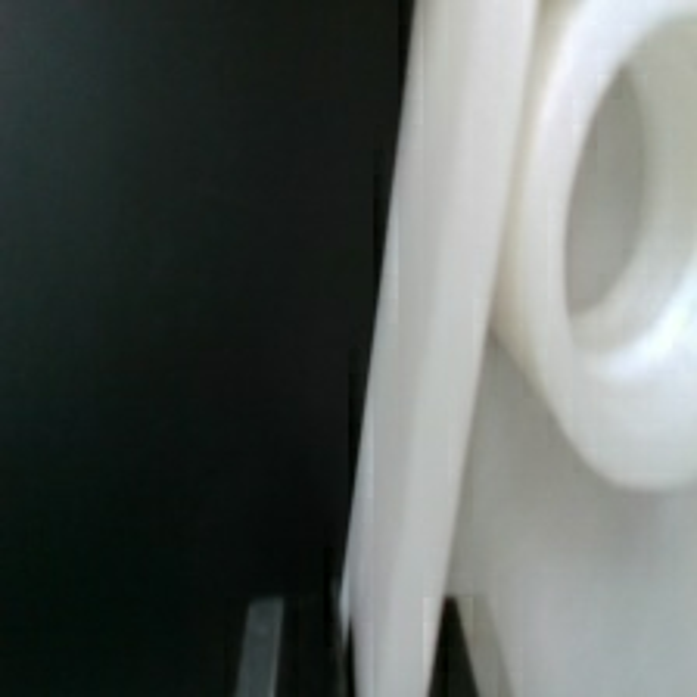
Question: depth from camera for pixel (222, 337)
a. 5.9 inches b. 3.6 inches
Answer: b

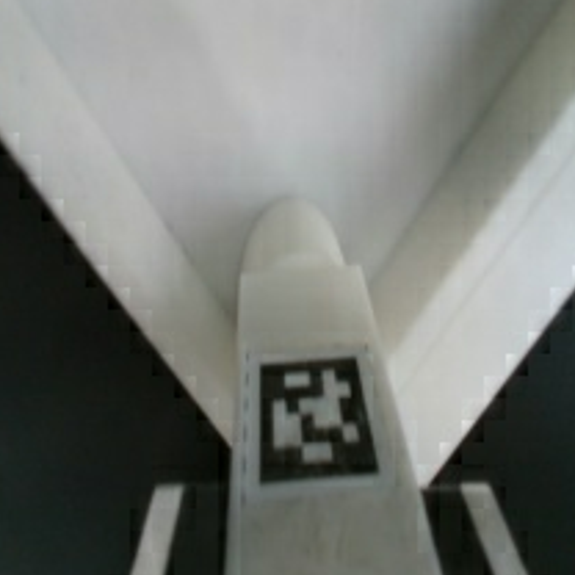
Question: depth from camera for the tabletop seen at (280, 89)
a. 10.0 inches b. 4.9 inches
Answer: b

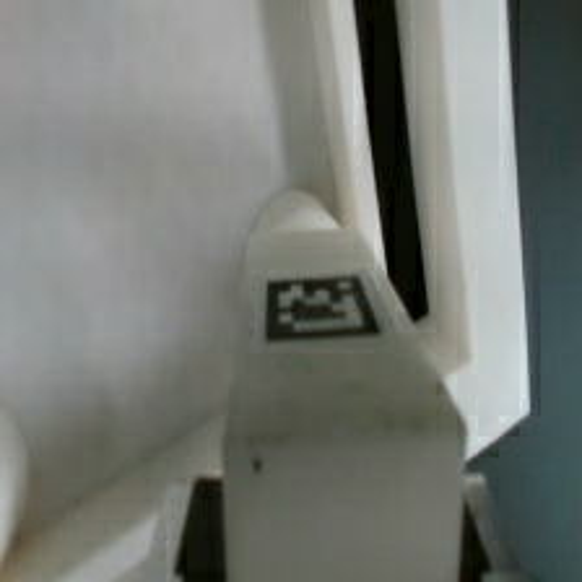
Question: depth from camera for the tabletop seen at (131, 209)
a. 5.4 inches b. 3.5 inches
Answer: a

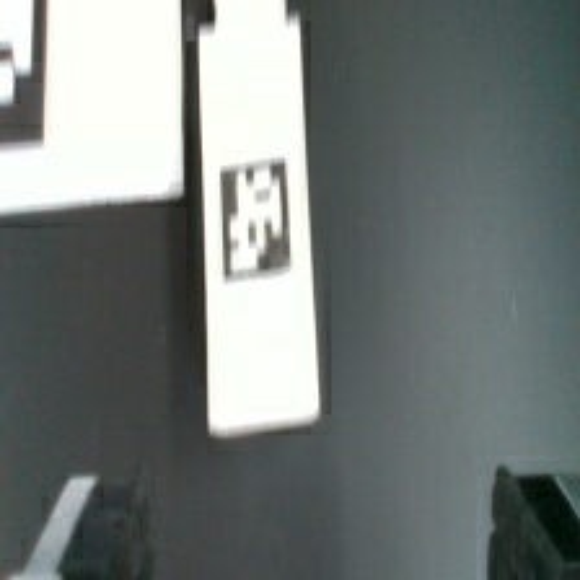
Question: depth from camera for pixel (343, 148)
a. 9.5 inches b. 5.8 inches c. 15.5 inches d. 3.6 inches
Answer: b

